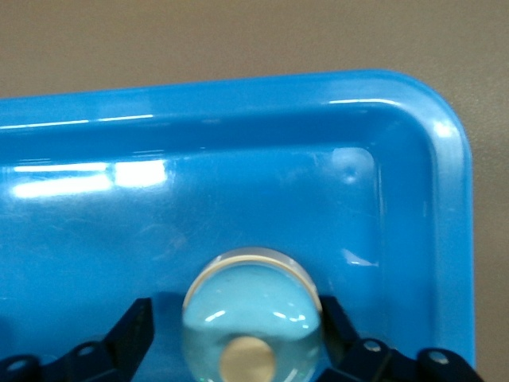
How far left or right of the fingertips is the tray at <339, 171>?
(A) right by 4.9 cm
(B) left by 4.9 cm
(A)

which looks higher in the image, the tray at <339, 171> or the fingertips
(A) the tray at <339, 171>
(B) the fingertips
(A)

